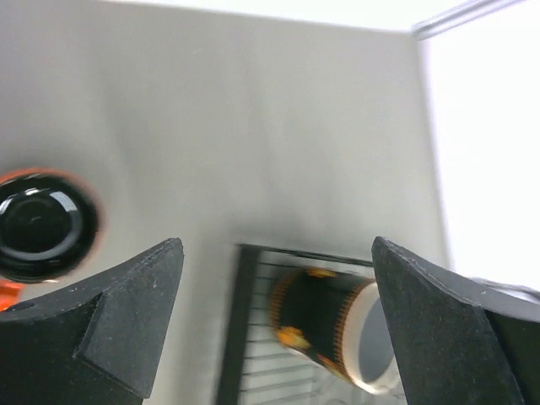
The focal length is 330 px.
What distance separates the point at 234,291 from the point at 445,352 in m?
0.280

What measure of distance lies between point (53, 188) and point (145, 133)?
98 millimetres

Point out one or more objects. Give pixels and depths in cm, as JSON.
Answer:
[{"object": "orange cup", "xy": [38, 232], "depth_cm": 24.0}]

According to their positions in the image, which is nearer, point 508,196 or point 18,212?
point 18,212

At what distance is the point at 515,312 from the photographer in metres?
0.066

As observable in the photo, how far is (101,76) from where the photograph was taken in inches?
11.27

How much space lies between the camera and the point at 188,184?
0.337m

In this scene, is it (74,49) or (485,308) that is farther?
(74,49)

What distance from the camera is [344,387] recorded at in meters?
0.463

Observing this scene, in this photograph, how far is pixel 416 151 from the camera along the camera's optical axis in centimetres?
63.1

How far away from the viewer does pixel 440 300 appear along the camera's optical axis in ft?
0.285

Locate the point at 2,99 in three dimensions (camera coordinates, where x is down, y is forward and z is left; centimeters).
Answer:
(-7.8, 24.4, 20.3)

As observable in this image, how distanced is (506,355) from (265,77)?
0.388 m

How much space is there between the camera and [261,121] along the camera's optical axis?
39.6 cm

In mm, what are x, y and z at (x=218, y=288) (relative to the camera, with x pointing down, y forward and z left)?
(93, 358, 61)

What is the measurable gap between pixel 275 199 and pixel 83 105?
22.4 centimetres

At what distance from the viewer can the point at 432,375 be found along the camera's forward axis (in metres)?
0.092

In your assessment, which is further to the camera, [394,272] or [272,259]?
[272,259]
